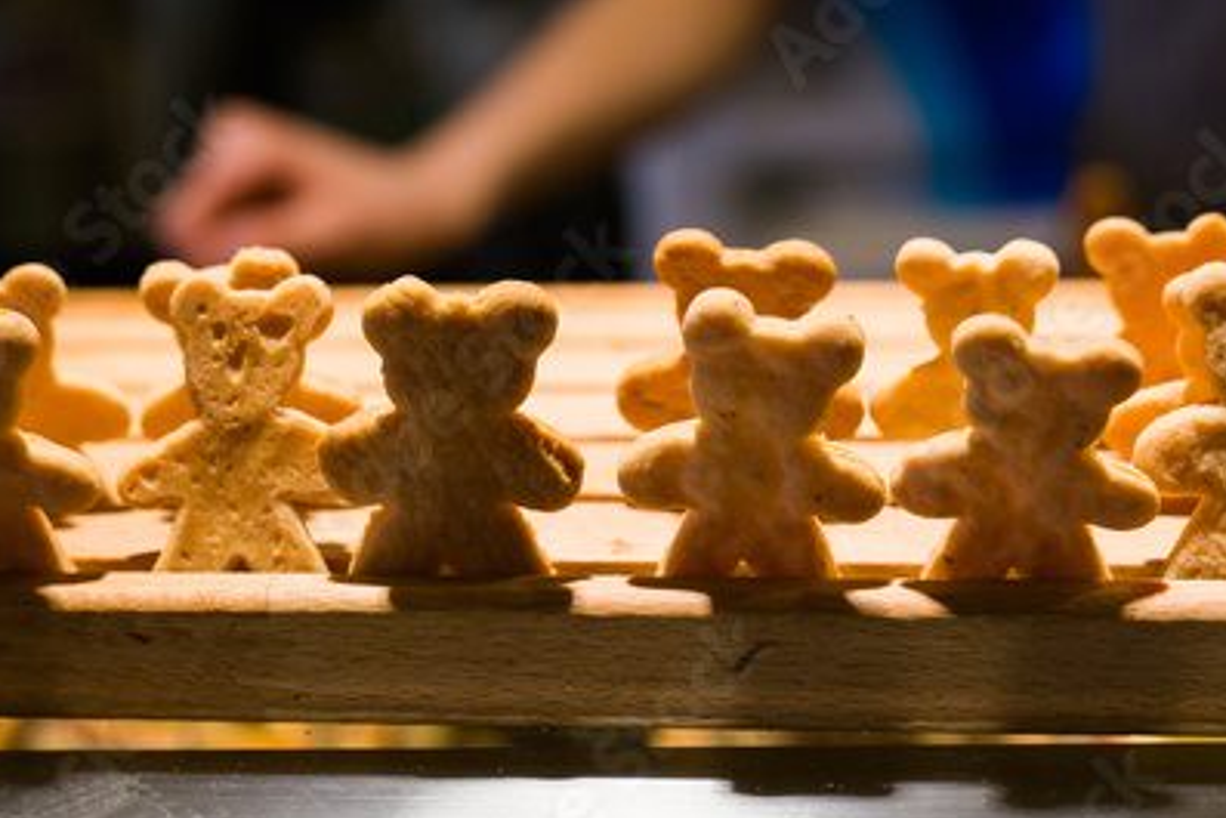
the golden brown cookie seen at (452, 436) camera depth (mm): 535
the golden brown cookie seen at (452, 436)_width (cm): 6
